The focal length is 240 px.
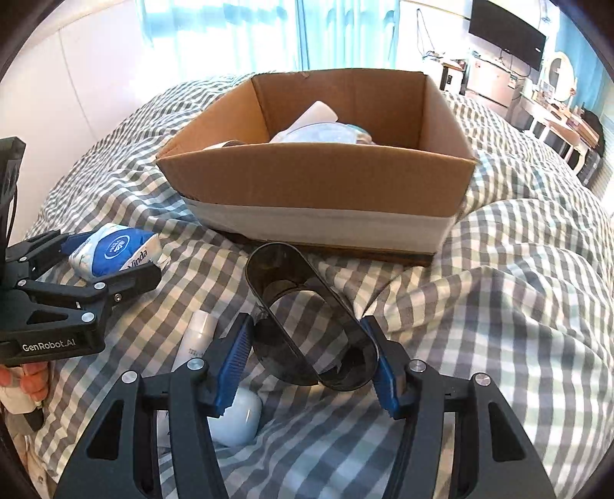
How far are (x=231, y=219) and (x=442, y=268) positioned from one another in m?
0.168

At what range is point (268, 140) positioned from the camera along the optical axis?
0.982 feet

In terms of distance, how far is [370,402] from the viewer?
0.111 meters

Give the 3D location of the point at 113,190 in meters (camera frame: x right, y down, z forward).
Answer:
(-0.199, -0.069, 0.176)

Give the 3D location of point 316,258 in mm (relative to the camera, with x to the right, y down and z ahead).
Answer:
(8, 1, 190)

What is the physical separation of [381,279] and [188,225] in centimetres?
17.2

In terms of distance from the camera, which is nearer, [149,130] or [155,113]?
[149,130]

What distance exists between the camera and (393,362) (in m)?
0.076

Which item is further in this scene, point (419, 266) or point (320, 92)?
point (320, 92)

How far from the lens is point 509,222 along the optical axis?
16.7 centimetres

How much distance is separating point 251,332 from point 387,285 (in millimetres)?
104

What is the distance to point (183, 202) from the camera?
0.232 meters

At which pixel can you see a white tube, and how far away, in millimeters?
(198, 338), 148 millimeters

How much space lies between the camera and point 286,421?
0.419 ft

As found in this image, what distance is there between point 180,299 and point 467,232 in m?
0.250

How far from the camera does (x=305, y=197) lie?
13.9cm

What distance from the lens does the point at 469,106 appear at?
344 millimetres

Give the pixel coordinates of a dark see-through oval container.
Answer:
(303,315)

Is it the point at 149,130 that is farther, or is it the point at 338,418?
the point at 149,130
